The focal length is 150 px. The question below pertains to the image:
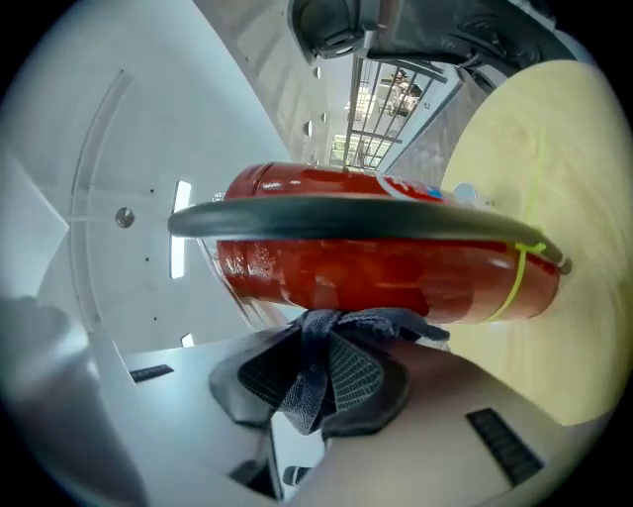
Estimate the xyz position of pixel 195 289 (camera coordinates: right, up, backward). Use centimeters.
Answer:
(-269.7, -87.8, -281.9)

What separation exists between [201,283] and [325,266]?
13.187 ft

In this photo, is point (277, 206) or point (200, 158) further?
point (200, 158)

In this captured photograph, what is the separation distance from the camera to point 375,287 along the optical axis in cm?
8.5

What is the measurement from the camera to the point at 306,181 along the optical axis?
0.099 m

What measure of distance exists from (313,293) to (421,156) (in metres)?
2.389

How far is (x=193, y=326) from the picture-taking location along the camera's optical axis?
271.5cm

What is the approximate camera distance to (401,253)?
83 millimetres

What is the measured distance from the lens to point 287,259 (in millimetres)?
94

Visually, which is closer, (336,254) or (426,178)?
(336,254)

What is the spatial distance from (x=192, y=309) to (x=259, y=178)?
158.08 inches

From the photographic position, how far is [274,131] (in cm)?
212.9

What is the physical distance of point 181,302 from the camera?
240.7cm

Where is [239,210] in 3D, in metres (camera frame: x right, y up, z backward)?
(-0.035, 0.019, -0.066)

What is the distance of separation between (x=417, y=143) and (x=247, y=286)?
2.618 m

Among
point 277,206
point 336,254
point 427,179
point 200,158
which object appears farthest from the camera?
point 200,158

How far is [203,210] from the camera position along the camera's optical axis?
0.069m
